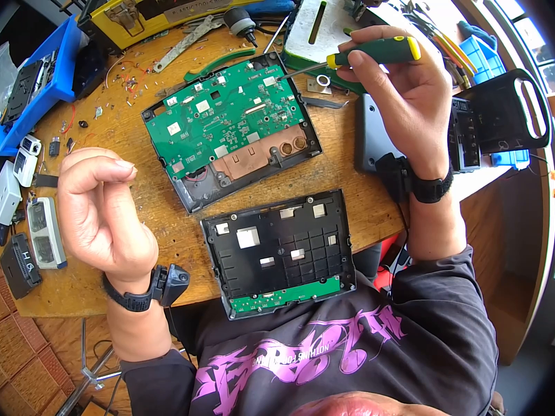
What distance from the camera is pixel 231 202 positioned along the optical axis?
274 millimetres

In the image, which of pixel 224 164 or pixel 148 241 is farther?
pixel 224 164

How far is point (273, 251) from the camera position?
0.906ft

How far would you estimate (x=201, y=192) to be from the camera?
0.866 feet

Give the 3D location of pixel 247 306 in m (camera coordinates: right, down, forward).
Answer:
(-0.042, 0.142, 0.283)

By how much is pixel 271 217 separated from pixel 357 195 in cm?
12.9

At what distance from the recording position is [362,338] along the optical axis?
238 millimetres

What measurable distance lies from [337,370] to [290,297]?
127mm

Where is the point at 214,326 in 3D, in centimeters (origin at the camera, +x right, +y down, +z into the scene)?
(-12.1, 23.2, 35.8)

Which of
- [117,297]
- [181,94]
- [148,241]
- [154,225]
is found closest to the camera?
[148,241]

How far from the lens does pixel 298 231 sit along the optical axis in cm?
27.6

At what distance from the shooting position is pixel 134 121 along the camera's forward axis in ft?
0.815

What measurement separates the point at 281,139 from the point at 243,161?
0.189ft

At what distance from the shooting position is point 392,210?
301mm

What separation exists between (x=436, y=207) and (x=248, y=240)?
0.250 m

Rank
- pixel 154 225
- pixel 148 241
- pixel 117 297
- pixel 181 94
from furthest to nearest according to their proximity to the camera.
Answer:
pixel 154 225
pixel 181 94
pixel 117 297
pixel 148 241

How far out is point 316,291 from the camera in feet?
0.941

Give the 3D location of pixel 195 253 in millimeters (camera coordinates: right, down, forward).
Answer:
(-113, 63, 276)

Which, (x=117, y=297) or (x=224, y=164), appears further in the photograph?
(x=224, y=164)

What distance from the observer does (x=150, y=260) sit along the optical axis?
0.148 m

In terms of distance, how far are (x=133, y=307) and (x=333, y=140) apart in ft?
1.081

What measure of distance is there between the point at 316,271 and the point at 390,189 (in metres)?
0.149

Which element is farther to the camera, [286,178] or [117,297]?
[286,178]
